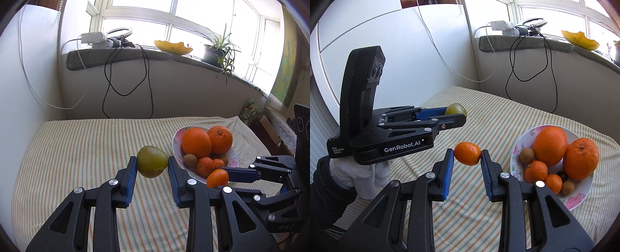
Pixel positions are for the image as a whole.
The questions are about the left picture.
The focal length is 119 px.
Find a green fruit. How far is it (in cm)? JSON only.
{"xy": [152, 162], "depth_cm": 10.4}
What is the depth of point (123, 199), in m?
0.064
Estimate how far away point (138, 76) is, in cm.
44.4
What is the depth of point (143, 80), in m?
0.463
